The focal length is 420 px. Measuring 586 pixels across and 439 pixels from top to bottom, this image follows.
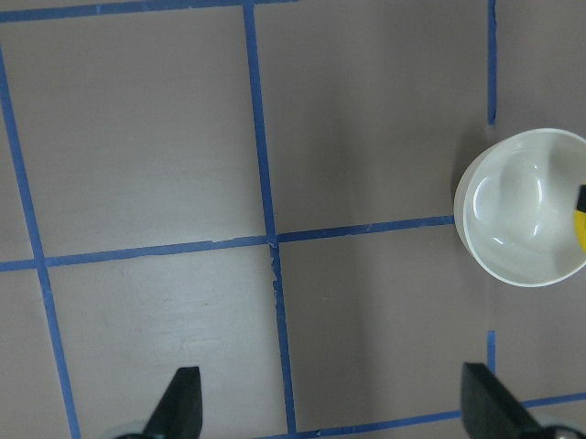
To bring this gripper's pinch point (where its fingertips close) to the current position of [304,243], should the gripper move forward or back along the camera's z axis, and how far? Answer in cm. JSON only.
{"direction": "forward", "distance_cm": 29.2}

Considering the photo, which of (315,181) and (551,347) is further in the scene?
(551,347)

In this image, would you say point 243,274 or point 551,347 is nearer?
point 243,274

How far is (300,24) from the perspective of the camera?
1.352 ft

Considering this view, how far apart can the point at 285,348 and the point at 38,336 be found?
0.261 m

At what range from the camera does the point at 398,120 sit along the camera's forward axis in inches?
17.20

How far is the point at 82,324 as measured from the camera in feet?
1.467

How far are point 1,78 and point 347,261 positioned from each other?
38.2cm

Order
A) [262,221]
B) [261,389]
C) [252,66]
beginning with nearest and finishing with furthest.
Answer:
[252,66] < [262,221] < [261,389]

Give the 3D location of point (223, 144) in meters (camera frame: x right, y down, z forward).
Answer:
(-0.072, -0.077, 0.427)

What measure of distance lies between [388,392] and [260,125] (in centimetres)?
33.5

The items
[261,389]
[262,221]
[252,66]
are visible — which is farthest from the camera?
[261,389]

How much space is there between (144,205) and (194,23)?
0.184 m

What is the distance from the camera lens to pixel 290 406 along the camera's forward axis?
48.5 cm

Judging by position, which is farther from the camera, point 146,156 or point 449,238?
point 449,238

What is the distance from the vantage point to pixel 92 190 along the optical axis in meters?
0.424

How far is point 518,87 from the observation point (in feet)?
1.449

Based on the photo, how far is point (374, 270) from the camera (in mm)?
464

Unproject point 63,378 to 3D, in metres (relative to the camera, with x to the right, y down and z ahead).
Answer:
(-0.249, 0.169, 0.456)

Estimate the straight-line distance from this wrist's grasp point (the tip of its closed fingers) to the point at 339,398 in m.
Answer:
0.361

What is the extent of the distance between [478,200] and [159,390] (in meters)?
0.403

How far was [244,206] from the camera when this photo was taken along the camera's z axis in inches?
17.30

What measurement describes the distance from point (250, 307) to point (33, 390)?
0.250 m

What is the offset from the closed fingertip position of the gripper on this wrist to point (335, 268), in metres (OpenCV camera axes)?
(0.031, -0.006, 0.300)

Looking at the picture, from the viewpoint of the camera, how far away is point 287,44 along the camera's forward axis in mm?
414

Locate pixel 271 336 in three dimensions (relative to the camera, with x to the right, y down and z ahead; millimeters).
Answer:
(-26, 127, 467)

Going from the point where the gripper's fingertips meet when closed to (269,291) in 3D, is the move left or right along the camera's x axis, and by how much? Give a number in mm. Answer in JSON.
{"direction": "left", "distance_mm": 40}
